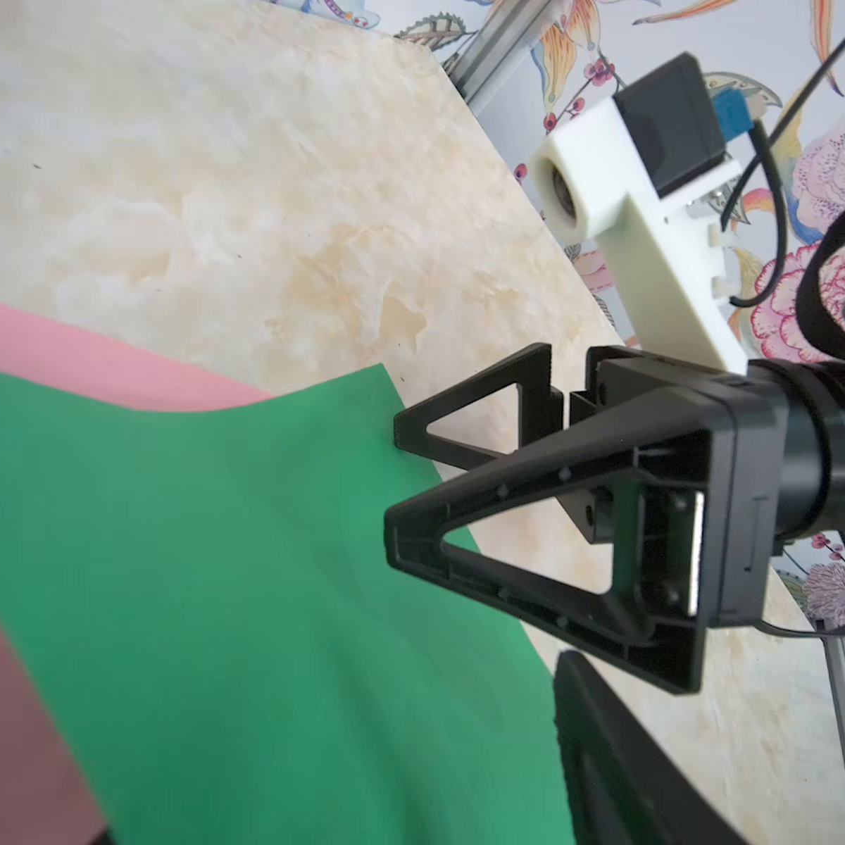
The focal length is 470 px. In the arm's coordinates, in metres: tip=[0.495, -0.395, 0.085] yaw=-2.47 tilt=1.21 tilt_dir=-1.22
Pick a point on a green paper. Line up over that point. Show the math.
Green paper: at (252, 705)
Where the gripper would land: (273, 710)
Gap right in the image: about -0.032 m
Gap up in the image: about -0.007 m
Image right, in the arm's axes = (cos(yaw), sin(yaw)) = (cos(-2.47), sin(-2.47)) = (-0.783, -0.622)
Image up, in the arm's axes = (-sin(yaw), cos(yaw)) = (0.622, -0.783)
Move = gap right * image right + gap up * image up = -0.032 * (-0.783, -0.622) + (-0.007) * (0.622, -0.783) = (0.021, 0.025) m
Goal = tip + move = (0.495, -0.395) + (0.021, 0.025) = (0.516, -0.370) m
Length of the move = sqrt(0.021^2 + 0.025^2) = 0.033 m
Lined up already (within 0.02 m)? 0.033 >= 0.02, so no
